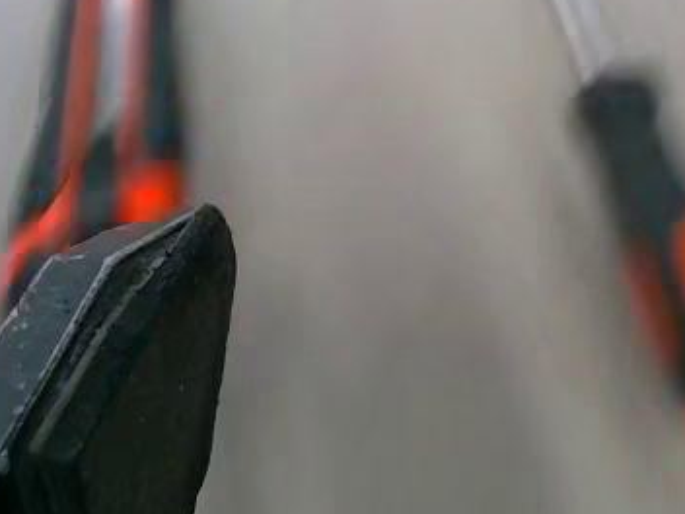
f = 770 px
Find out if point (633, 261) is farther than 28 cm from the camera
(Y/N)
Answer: N
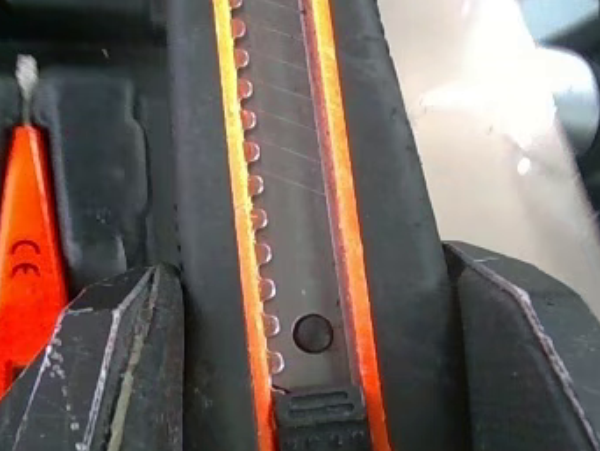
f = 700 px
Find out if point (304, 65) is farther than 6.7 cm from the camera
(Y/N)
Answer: Y
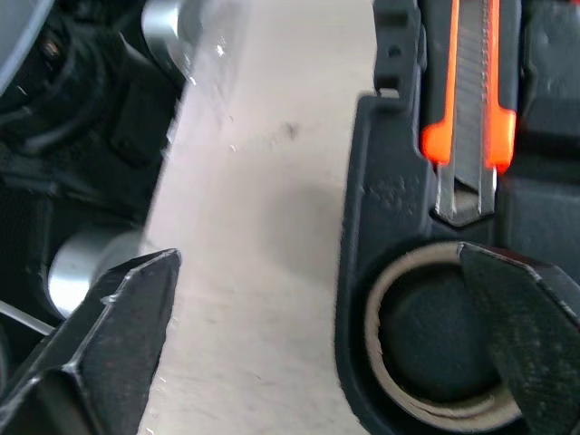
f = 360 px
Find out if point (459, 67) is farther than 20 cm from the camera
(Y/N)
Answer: N
